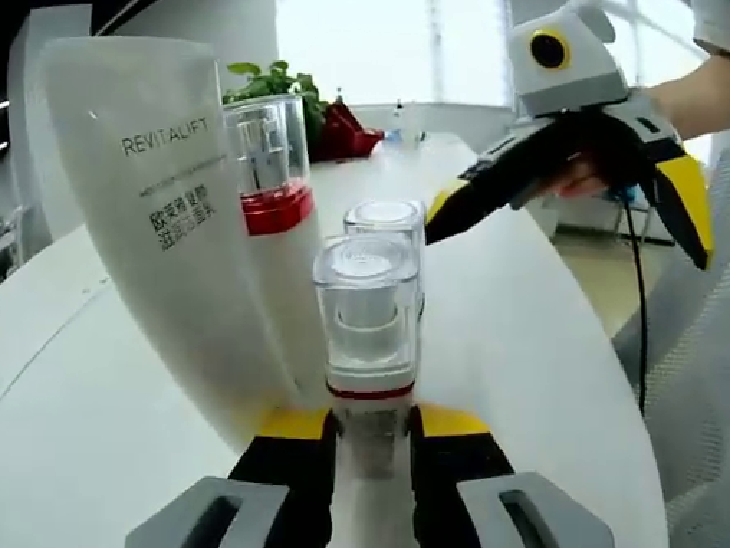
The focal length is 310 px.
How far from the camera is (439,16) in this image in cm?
160.4

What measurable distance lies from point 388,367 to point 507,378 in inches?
5.67

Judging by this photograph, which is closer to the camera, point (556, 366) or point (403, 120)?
point (556, 366)

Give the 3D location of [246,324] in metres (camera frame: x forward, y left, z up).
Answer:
(0.089, 0.037, -0.016)

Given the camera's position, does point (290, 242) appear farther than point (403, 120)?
No

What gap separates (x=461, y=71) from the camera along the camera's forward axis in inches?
71.73

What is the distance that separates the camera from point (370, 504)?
0.395 feet

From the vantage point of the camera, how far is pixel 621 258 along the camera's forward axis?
1789 millimetres

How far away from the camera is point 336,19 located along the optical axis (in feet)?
5.612

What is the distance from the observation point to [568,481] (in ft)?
0.360

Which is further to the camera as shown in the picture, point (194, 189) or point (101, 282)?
point (101, 282)

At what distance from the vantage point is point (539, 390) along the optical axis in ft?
0.551

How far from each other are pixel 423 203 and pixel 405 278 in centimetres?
44.0

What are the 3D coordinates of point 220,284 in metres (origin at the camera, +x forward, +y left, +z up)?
(0.077, 0.040, -0.003)

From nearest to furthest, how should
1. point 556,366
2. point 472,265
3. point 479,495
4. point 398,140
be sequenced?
point 479,495, point 556,366, point 472,265, point 398,140

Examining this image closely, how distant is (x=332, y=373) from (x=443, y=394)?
0.399 ft

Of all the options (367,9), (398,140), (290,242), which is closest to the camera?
(290,242)

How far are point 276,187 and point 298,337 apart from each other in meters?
0.064

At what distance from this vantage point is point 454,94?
6.333 feet

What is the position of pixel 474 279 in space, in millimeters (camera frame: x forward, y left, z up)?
(287, -108, -6)

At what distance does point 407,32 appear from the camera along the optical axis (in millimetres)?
1717

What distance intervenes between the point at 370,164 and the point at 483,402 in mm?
727

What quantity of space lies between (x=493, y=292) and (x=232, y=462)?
250 mm
